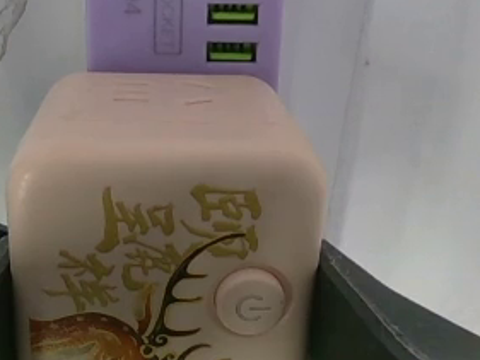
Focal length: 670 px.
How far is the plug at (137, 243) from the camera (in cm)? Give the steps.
Actual span ≈ 5.4 cm
Endpoints: (11, 243), (318, 243)
Apparent span = 318 − 11 = 307 px
Depth = focal length × actual span ÷ apparent span = 670 × 5.4 ÷ 307 = 11.8 cm
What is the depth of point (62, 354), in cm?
12.2
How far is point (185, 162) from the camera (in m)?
0.11
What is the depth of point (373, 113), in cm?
20.9
